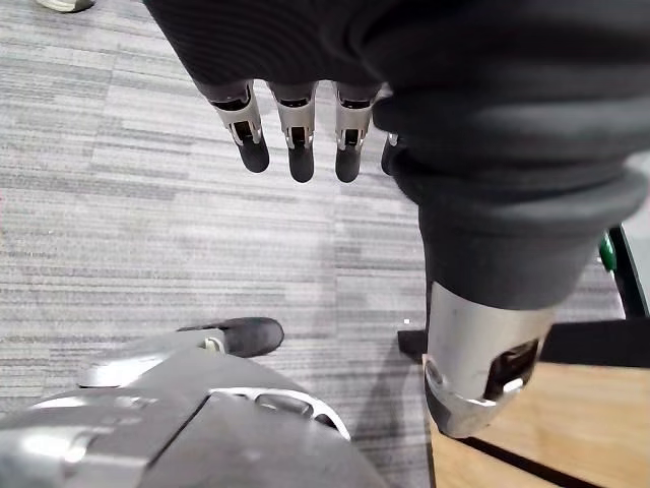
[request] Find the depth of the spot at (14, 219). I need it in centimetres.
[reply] 53.3 cm
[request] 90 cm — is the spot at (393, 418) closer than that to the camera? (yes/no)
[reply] Yes
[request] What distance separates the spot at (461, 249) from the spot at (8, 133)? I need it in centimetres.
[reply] 84.6 cm
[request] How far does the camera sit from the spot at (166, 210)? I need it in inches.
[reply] 23.3 in
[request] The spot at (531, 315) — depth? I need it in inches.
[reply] 2.9 in
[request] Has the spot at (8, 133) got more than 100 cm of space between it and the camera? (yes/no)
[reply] No
